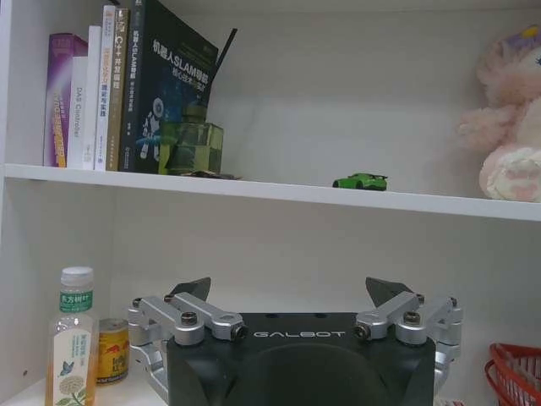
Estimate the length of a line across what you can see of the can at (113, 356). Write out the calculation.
Actual size ≈ 9.7 cm
Edge pixels: (112, 382), (115, 319)
Size in the image = sqrt((115 - 112)^2 + (382 - 319)^2) = 63 px
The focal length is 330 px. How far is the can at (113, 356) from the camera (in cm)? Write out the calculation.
Depth = focal length * actual size / size in the image = 330 * 9.7 / 63 = 50.8 cm
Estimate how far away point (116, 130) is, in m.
0.475
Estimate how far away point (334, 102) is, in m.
0.595
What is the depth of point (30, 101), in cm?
48.0
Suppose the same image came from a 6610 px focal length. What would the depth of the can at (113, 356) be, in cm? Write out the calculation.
Depth = focal length * actual size / size in the image = 6610 * 9.7 / 63 = 1017.7 cm
